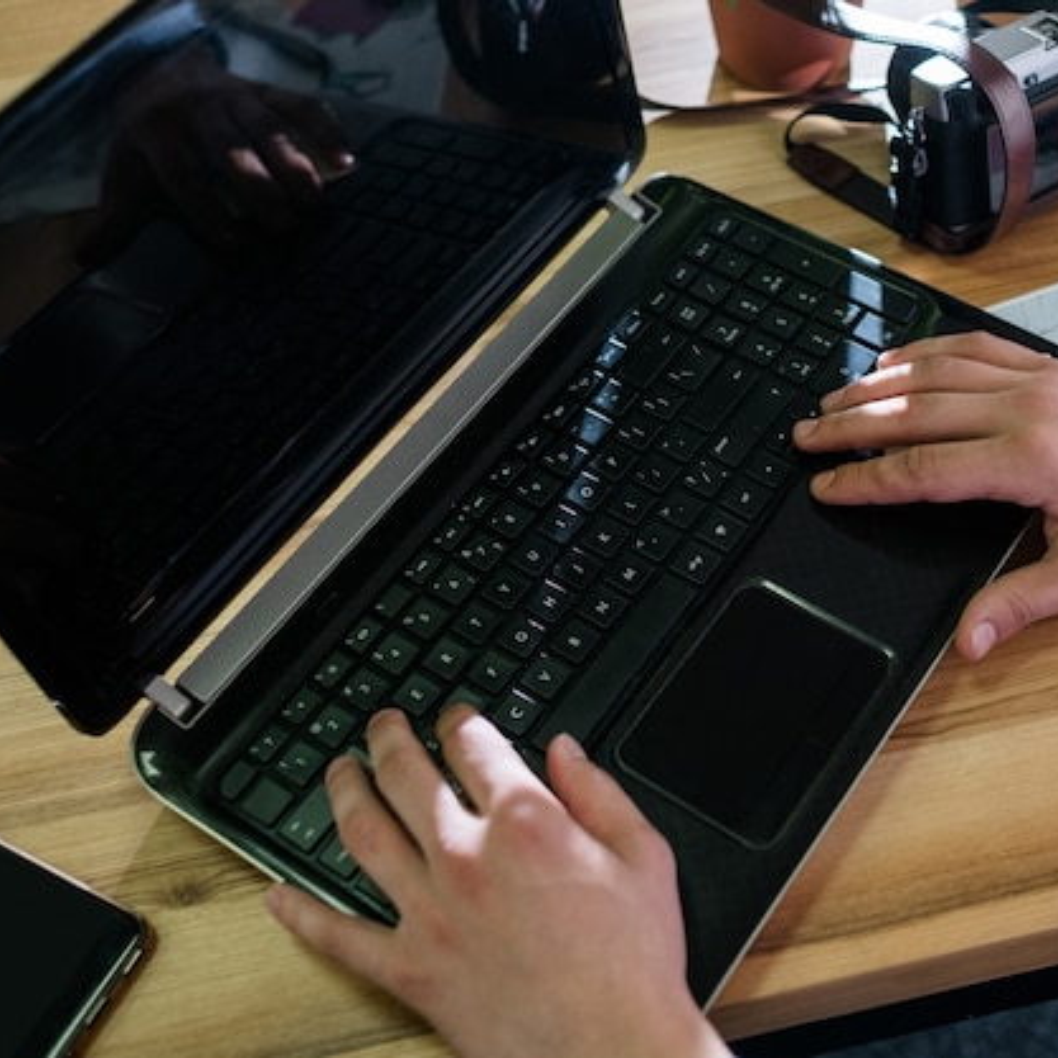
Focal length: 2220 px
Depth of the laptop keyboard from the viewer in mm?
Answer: It's roughly 912mm from the lens.
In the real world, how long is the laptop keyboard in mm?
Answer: I'd say 334mm.
